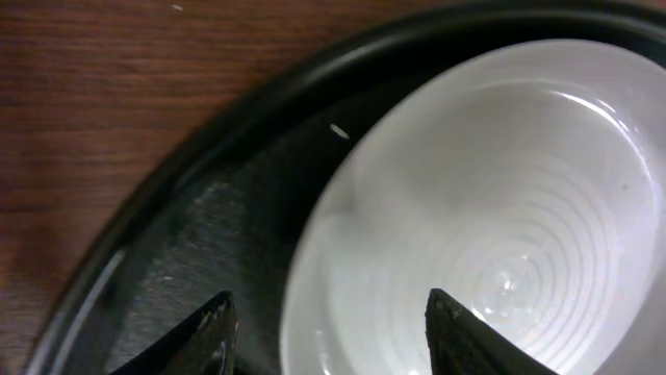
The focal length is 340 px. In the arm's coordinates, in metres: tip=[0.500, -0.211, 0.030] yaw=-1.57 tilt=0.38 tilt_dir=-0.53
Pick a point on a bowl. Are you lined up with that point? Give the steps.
Bowl: pixel (491, 203)
Going straight down, the gripper lands at: (316, 272)
Error right in the picture ≈ 0.069 m
Error up in the picture ≈ 0.023 m
Picture right, in the arm's axes = (cos(yaw), sin(yaw)) = (cos(-1.57), sin(-1.57)) = (0.001, -1.000)
Picture up, in the arm's axes = (-sin(yaw), cos(yaw)) = (1.000, 0.001)
Move = error right × picture right + error up × picture up = 0.069 × (0.001, -1.000) + 0.023 × (1.000, 0.001) = (0.023, -0.069) m
Target = tip + move = (0.500, -0.211) + (0.023, -0.069) = (0.523, -0.280) m
Distance to move = √(0.023² + (-0.069)²) = 0.073 m
Lined up (within 0.02 m)? 0.073 ≥ 0.02, so no
